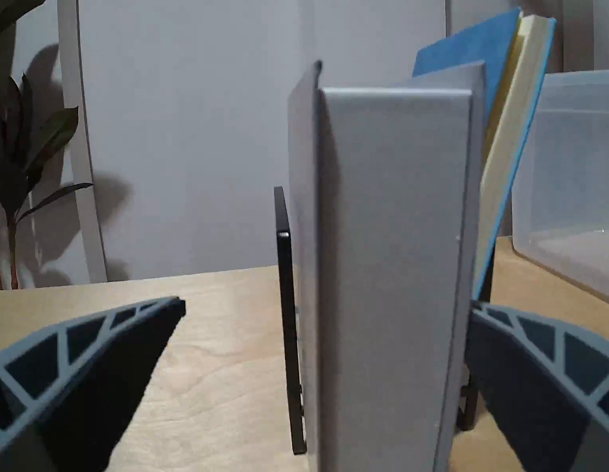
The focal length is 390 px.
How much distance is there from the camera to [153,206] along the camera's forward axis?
4.651 ft

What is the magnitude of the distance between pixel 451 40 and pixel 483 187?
11.2 centimetres

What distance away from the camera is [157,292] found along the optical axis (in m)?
0.440

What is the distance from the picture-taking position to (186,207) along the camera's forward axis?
4.743 feet

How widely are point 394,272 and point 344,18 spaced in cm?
133.3

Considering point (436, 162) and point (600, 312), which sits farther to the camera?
point (600, 312)

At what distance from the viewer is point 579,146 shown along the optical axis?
354 millimetres

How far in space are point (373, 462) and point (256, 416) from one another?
0.153 m

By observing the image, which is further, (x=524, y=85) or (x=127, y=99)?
(x=127, y=99)

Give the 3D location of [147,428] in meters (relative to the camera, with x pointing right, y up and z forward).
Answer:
(-0.102, -0.126, 0.248)

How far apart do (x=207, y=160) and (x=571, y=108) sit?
4.095ft

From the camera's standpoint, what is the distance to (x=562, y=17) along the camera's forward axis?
157.8 cm

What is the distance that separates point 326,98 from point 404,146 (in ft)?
0.075

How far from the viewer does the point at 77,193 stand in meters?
1.198

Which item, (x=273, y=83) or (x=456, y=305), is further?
(x=273, y=83)

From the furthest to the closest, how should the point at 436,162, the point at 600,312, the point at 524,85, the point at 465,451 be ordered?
the point at 600,312 → the point at 465,451 → the point at 524,85 → the point at 436,162

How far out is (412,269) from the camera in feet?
0.341

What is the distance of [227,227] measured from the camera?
1.502m

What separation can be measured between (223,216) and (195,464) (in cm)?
130.5

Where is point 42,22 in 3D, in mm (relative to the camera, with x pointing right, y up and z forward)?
(-786, 617, 999)

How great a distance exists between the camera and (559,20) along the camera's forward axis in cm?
158.5

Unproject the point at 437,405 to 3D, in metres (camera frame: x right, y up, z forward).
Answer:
(0.040, -0.052, 0.117)

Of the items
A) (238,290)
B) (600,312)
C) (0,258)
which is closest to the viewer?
(600,312)
